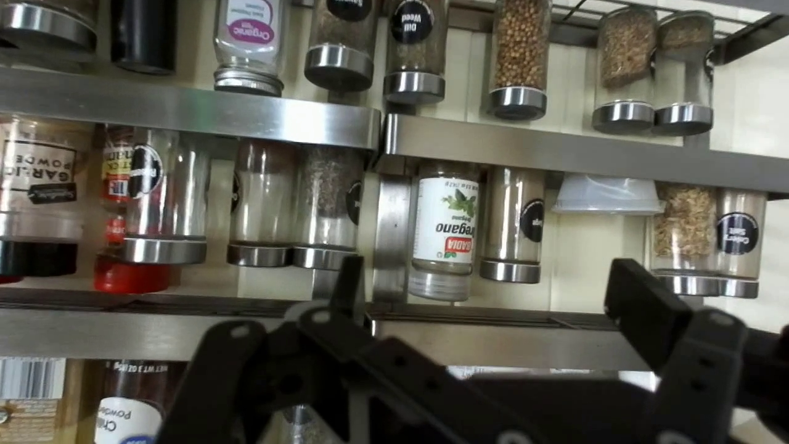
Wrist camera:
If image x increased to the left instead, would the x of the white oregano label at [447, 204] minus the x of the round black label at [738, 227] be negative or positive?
positive
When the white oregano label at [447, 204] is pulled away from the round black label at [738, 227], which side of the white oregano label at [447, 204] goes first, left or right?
left
